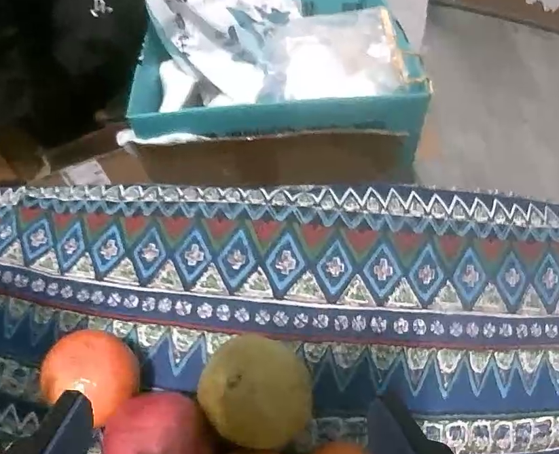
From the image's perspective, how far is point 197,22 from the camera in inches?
18.33

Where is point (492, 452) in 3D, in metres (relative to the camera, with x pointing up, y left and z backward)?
(-0.145, -0.152, -0.229)

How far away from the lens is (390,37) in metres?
0.399

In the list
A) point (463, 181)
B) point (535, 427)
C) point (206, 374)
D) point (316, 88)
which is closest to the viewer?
point (206, 374)

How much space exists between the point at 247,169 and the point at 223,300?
0.257 meters

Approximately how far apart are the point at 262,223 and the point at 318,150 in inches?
8.59

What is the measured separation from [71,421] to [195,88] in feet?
1.645

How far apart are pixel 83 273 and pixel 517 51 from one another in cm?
145.6

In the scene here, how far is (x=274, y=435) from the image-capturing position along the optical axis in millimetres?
202

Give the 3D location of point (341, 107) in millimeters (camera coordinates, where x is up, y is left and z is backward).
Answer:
(133, -71, -450)

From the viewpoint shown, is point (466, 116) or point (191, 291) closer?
point (191, 291)

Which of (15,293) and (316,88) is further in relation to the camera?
(316,88)

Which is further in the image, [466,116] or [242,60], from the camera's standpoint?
[466,116]

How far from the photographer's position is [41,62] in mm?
555

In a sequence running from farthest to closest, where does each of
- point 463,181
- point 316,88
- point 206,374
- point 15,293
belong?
point 463,181 > point 316,88 > point 15,293 > point 206,374

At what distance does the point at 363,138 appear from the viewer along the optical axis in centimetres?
48.7

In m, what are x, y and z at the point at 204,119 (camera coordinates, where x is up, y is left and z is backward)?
(0.122, 0.082, -0.457)

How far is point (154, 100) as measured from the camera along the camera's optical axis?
51.5 cm

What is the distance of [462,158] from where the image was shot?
89.6 cm

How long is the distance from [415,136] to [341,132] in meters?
0.098

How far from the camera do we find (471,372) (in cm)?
26.5

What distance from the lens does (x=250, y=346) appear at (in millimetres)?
218

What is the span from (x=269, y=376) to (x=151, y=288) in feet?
0.473
